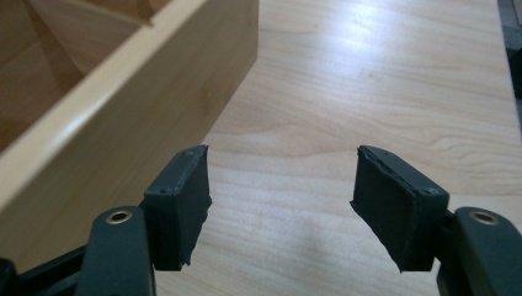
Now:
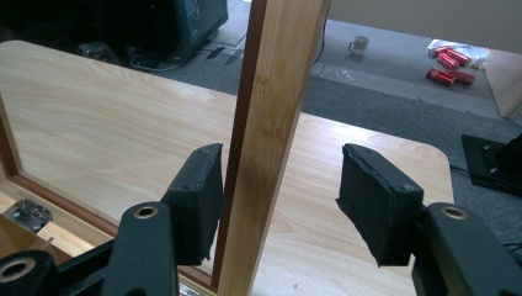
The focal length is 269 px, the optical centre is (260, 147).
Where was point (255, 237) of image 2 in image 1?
moved
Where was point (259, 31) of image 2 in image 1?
moved
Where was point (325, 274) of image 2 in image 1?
[348, 18]
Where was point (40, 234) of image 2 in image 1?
out of view
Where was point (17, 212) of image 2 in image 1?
out of view
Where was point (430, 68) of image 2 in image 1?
out of view
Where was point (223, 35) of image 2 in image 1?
out of view
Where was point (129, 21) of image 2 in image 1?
out of view
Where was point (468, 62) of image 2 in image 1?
out of view
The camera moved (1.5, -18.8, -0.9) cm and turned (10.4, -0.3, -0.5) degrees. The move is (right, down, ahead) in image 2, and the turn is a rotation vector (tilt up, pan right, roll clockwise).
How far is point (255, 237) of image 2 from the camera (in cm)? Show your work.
Same point in image 1: it moved, so can't triangulate
Estimated depth ~ 13.0 cm
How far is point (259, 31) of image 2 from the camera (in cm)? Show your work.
Same point in image 1: it moved, so can't triangulate
Estimated depth ~ 7.3 cm
